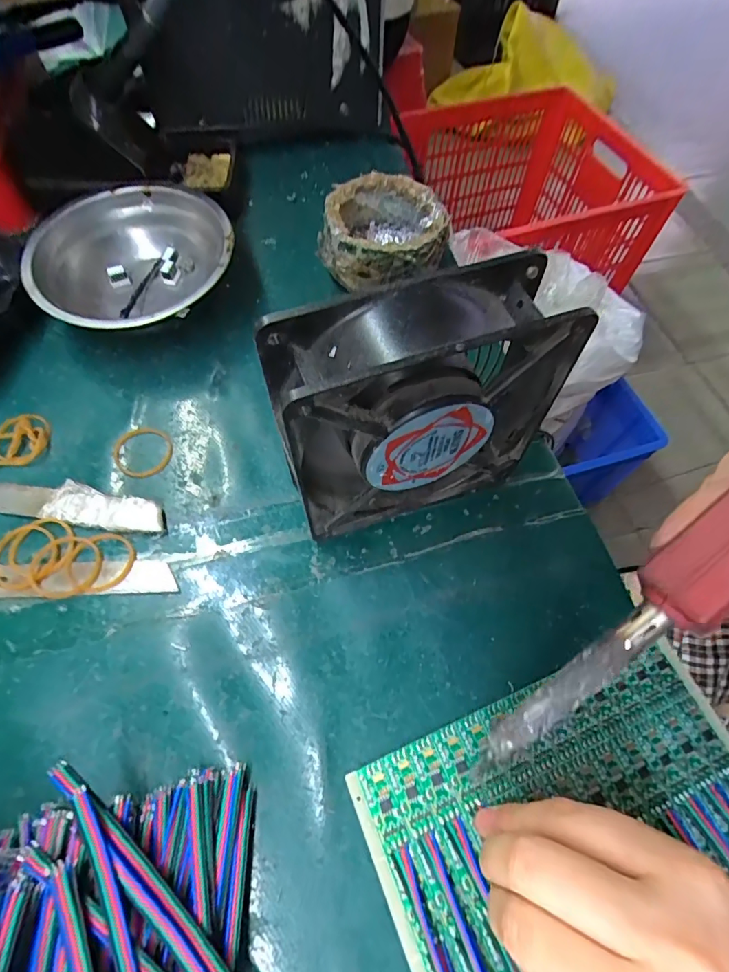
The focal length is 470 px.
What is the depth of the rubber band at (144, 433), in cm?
27.4
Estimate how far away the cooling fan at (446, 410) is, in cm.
21.3
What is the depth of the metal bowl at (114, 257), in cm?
31.4
